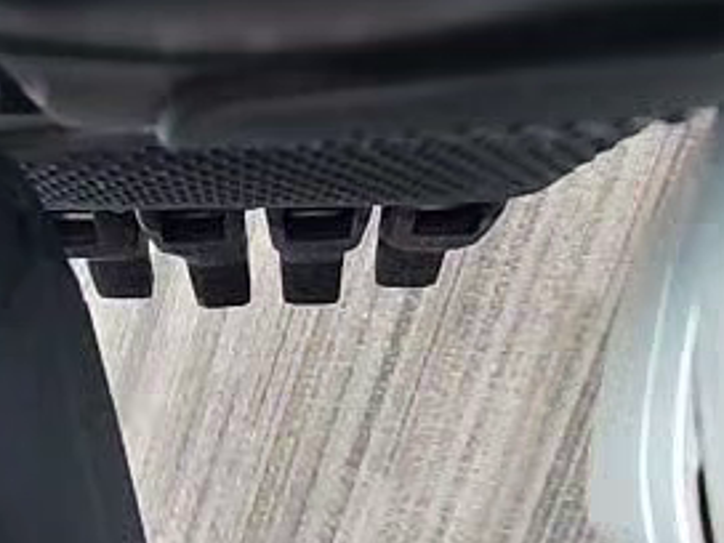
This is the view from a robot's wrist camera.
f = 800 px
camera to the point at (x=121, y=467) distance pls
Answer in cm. 7.6 centimetres from the camera.
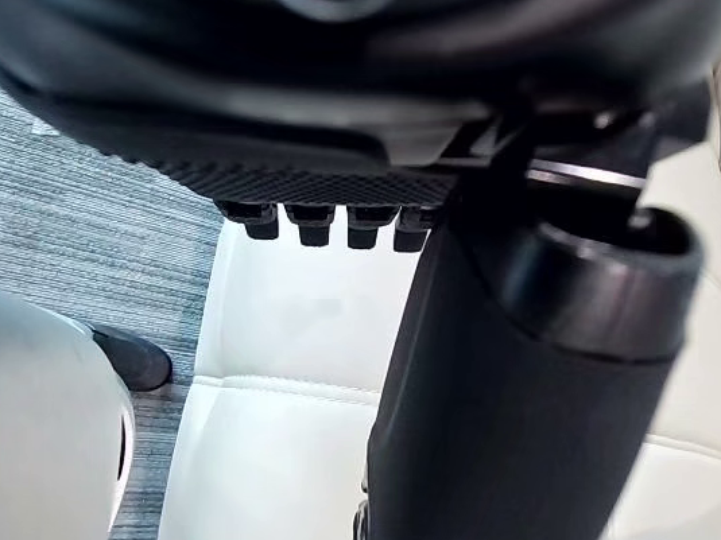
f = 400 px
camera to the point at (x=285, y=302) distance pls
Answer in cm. 27.5 centimetres from the camera.
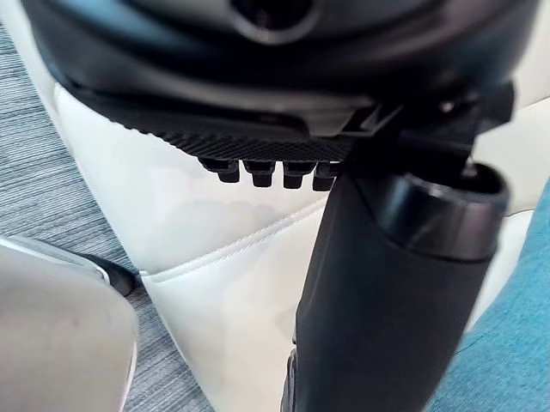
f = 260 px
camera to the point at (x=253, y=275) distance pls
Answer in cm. 24.2 centimetres from the camera.
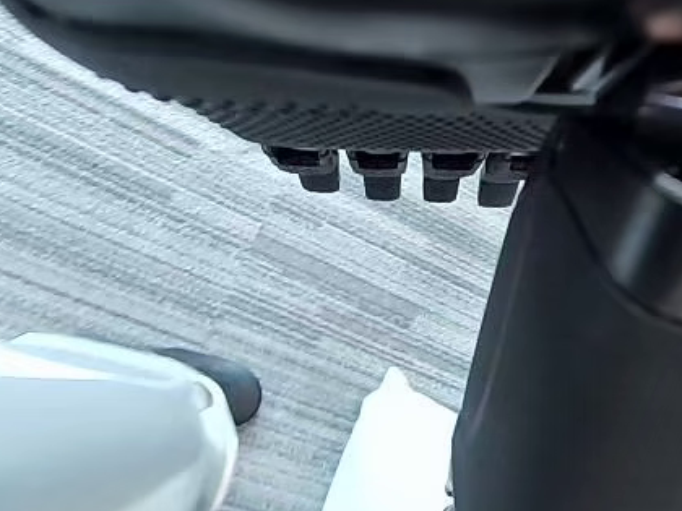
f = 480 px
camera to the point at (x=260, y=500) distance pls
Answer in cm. 51.8 centimetres from the camera.
